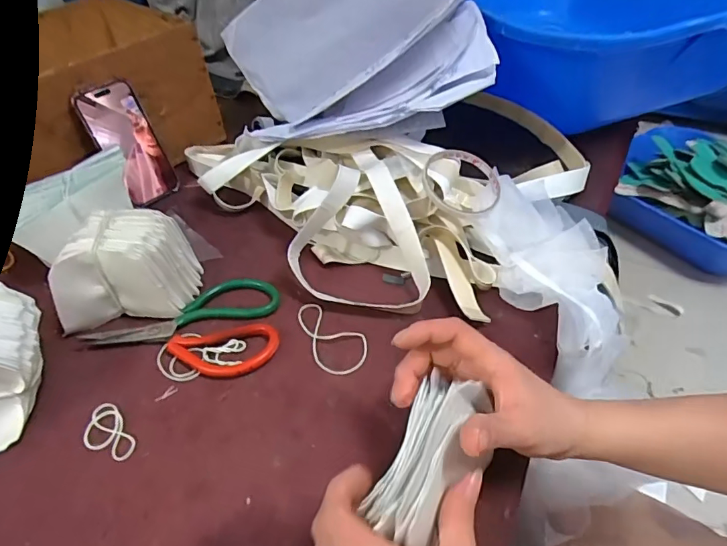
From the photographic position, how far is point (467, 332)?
32.7 centimetres

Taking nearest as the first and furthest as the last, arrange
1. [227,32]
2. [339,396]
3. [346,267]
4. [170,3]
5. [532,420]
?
[532,420]
[339,396]
[346,267]
[227,32]
[170,3]

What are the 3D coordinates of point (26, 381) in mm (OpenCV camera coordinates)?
(-267, 86, 384)

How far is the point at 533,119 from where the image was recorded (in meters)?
0.66

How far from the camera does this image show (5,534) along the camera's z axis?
34.7 centimetres

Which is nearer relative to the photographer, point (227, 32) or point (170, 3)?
point (227, 32)

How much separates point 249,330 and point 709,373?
122.1cm

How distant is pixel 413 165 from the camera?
0.52 m

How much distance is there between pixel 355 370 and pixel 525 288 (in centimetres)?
18.5

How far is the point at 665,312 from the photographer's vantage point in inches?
52.44

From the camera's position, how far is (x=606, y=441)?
0.31 m

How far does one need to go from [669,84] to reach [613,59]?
0.14m

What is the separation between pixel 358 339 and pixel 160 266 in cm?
20.1

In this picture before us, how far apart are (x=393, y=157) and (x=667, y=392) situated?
102.6cm

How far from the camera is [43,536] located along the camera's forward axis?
34.5 centimetres

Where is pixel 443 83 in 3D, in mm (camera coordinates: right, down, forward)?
(86, -203, 520)

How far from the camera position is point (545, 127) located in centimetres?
65.6

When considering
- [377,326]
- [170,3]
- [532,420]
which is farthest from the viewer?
[170,3]

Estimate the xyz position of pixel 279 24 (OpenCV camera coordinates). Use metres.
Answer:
(-0.106, -0.314, 0.612)

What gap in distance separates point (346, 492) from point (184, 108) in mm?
592

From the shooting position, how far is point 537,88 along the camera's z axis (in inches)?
24.25

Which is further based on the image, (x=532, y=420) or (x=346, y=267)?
(x=346, y=267)

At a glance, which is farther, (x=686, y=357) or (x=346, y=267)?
(x=686, y=357)
